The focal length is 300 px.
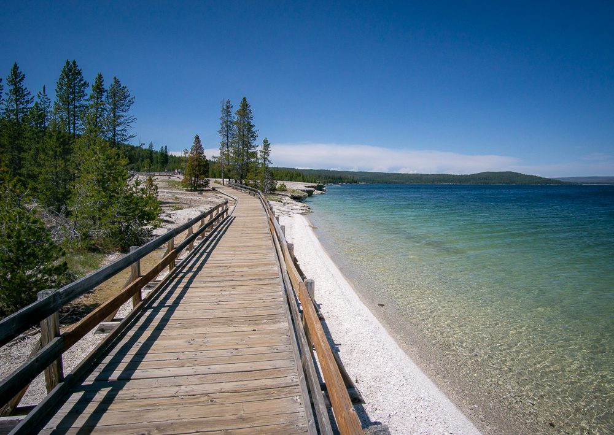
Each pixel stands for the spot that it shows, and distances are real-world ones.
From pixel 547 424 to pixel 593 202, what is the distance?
80929mm

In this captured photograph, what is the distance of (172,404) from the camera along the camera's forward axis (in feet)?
10.00

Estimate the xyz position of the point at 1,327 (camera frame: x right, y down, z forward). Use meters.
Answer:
(-2.18, 0.79, 2.12)

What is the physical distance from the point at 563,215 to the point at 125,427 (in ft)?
160

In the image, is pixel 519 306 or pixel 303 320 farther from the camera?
pixel 519 306

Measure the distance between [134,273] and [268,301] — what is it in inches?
93.1

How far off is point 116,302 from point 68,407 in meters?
1.35

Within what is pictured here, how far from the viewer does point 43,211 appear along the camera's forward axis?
38.5 ft

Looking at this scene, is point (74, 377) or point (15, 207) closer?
point (74, 377)

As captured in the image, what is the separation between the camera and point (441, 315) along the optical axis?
870 cm

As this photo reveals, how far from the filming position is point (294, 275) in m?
4.70

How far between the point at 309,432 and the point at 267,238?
933cm

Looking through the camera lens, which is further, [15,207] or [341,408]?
[15,207]

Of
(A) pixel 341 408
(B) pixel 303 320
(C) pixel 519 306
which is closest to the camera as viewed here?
(A) pixel 341 408

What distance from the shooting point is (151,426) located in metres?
2.76

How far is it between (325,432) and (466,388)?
508 centimetres

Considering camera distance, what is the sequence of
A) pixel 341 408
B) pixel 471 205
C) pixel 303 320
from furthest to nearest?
pixel 471 205 → pixel 303 320 → pixel 341 408

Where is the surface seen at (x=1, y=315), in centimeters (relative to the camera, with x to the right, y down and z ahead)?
(-662, 212, 646)

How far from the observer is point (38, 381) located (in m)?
4.93

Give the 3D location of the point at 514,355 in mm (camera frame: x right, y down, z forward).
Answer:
(4751, 3158, 6816)

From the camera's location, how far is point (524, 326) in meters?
8.16

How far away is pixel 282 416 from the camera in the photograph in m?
2.89

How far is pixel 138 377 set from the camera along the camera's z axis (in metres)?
3.45
